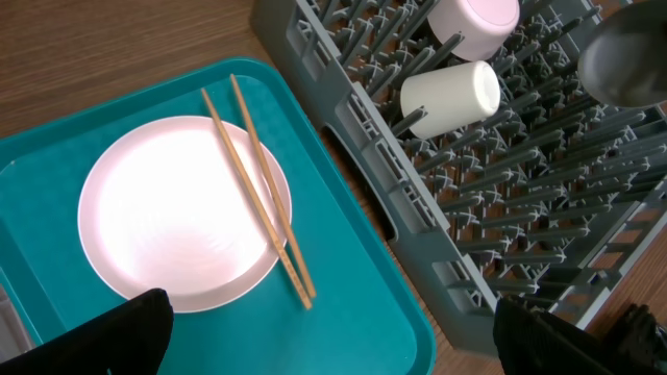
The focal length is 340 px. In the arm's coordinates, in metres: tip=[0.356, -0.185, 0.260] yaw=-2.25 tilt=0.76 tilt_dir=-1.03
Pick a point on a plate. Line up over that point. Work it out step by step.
Plate: pixel (167, 219)
Where the gripper would land: (251, 283)
Offset right in the picture ≈ -0.081 m
Offset up in the picture ≈ 0.058 m
Picture right, in the arm's axes = (cos(yaw), sin(yaw)) = (cos(-2.25), sin(-2.25)) = (-0.628, -0.778)
Picture up, in the arm's axes = (-sin(yaw), cos(yaw)) = (0.778, -0.628)
Move = offset right * picture right + offset up * picture up = -0.081 * (-0.628, -0.778) + 0.058 * (0.778, -0.628) = (0.096, 0.027) m
New position = tip + move = (0.356, -0.185) + (0.096, 0.027) = (0.452, -0.158) m
Distance to move = sqrt(0.096^2 + 0.027^2) = 0.100 m
Lined up before the move (within 0.02 m)? 0.100 >= 0.02, so no
